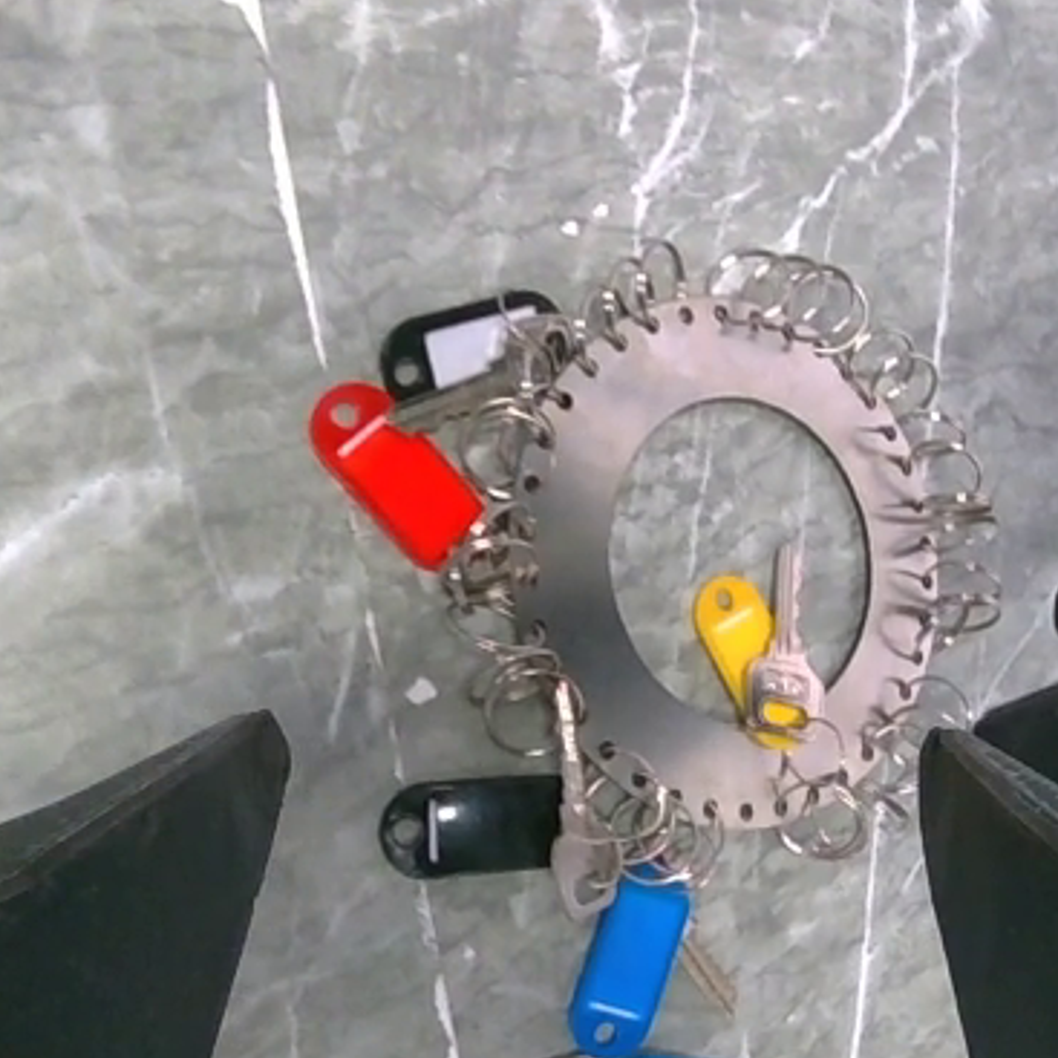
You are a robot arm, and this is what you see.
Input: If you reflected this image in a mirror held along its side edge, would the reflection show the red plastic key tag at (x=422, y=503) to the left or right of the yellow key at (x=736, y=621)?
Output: right
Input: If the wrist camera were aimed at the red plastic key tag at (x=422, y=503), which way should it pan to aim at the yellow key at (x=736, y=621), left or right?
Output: right
